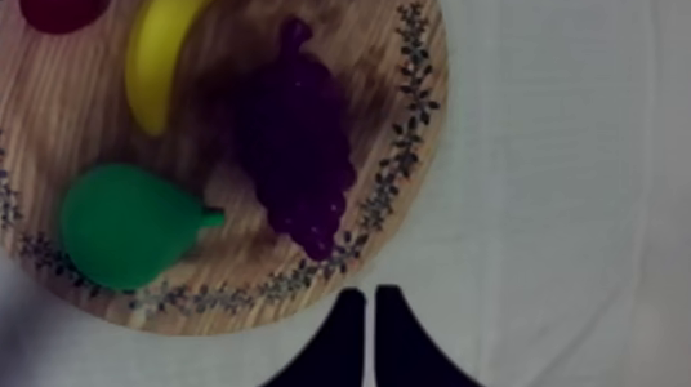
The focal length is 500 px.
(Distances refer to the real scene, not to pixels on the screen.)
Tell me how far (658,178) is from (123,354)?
1.504 ft

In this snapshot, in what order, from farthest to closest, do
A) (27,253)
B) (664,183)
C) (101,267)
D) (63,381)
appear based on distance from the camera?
(664,183), (63,381), (27,253), (101,267)

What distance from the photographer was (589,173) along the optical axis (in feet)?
1.215

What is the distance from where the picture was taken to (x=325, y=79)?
248 mm

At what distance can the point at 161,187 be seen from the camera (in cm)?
24.3

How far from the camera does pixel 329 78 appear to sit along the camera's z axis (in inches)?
9.82

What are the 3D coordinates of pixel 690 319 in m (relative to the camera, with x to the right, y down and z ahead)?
(0.327, 0.123, 0.386)

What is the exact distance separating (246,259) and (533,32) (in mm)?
248

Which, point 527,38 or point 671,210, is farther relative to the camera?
point 671,210

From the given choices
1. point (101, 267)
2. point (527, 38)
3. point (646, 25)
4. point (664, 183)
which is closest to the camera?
point (101, 267)

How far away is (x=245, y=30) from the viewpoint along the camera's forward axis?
0.888ft

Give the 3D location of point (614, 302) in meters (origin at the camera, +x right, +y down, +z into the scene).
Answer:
(0.252, 0.105, 0.417)

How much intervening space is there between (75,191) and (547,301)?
0.354m

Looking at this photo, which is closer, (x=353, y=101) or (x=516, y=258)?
(x=353, y=101)

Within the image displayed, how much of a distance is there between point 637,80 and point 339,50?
0.264 meters

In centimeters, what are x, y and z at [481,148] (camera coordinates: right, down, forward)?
(9.3, -3.0, 33.4)

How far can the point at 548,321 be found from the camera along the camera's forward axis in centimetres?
39.3

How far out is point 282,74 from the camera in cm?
24.3

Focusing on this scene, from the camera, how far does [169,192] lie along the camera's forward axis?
245 millimetres

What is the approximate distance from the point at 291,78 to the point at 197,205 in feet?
0.290

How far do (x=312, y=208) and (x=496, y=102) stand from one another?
15.5cm

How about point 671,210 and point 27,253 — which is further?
point 671,210

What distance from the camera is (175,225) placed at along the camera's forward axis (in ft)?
0.800
